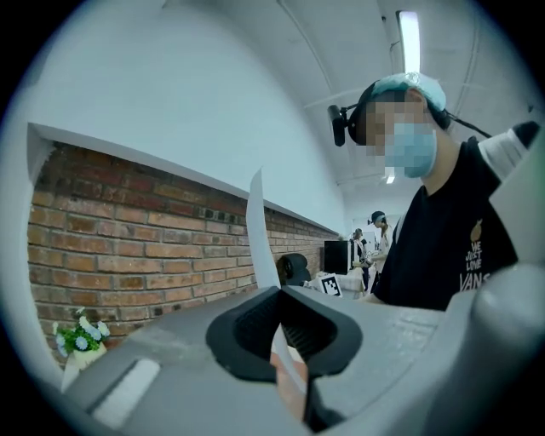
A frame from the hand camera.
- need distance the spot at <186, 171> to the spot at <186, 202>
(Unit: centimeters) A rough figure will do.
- 15 centimeters
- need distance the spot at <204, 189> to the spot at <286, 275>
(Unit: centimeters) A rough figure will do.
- 73 centimeters
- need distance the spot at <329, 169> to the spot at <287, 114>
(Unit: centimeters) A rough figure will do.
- 180 centimeters
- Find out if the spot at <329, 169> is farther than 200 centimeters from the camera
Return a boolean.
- true
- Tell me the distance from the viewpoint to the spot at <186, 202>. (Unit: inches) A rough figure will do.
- 19 inches
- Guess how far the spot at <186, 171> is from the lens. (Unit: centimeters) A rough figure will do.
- 38 centimeters
